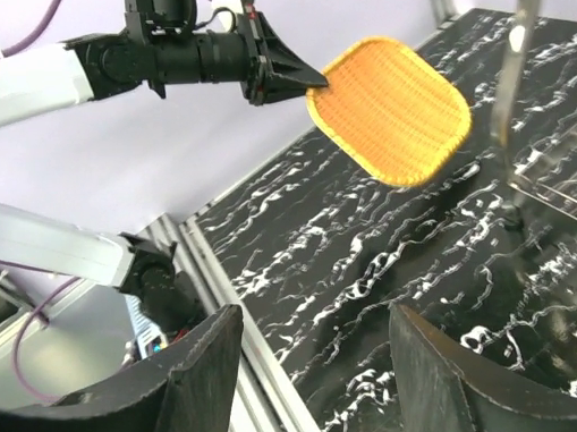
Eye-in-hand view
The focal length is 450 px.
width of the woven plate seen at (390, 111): 20 cm
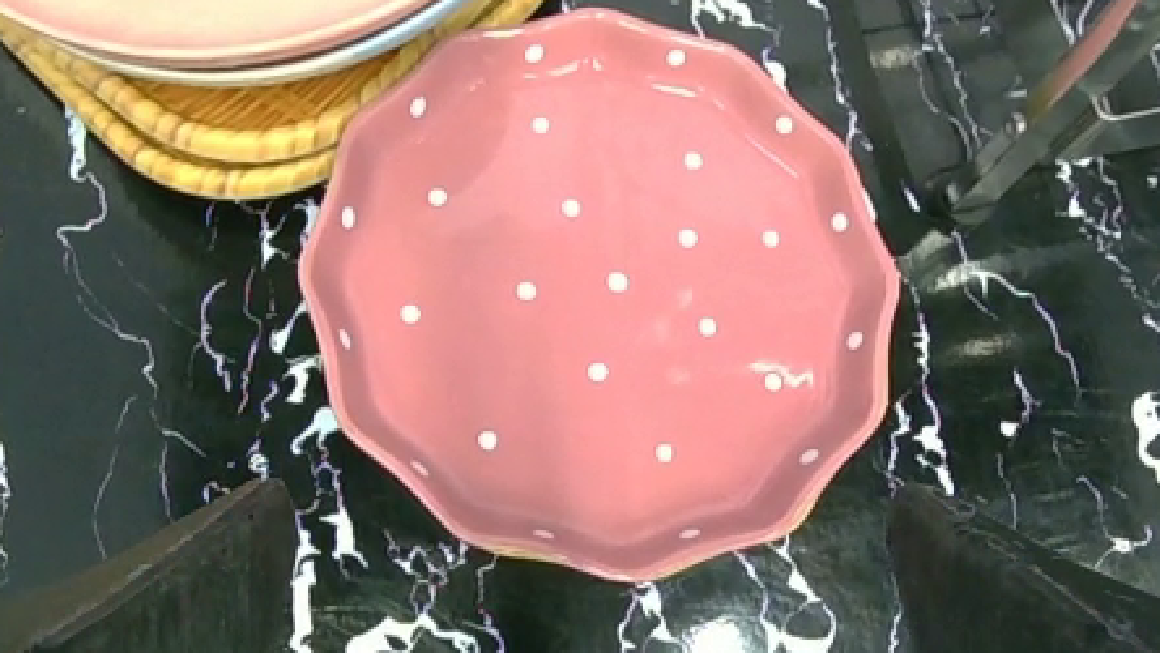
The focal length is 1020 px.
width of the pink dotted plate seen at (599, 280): 19 cm
